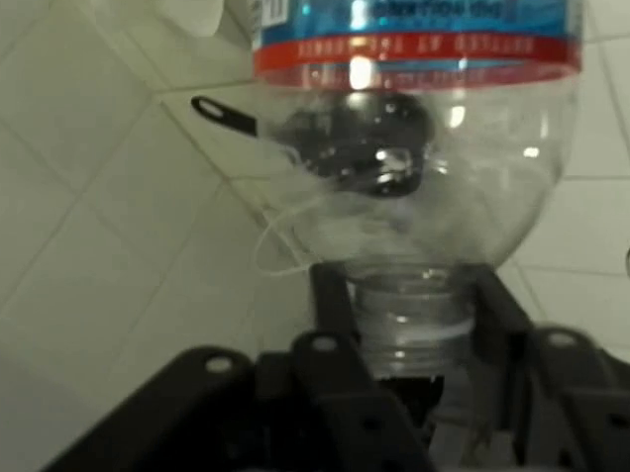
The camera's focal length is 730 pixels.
If I'm looking through this camera, how far away is pixel (79, 424)? Measure in millimeters. Tell me briefly. Answer: 562 mm, roughly.
I'd like to know which is nearer the camera: pixel (308, 23) or pixel (129, 49). Answer in a sentence. Answer: The closer one is pixel (308, 23).
Estimate depth: pixel (296, 15). Measure in millimeters. Tell me briefly. Answer: 132 mm or so.
Please report the distance between the lens and pixel (193, 40). Measure in millimeters. Answer in a sentence. Answer: Pixel (193, 40) sits about 514 mm away.
distance camera pixel (611, 21)
Measure in millimeters. Tell me briefly. Answer: Somewhere near 372 mm.
depth of pixel (441, 288)
Measure in millimeters. Tell me briefly. Answer: Around 150 mm.
Not the pixel distance, the real one: how far is pixel (129, 49) from pixel (611, 21)? Measure in millimeters. Tell me briefly. Answer: approx 349 mm
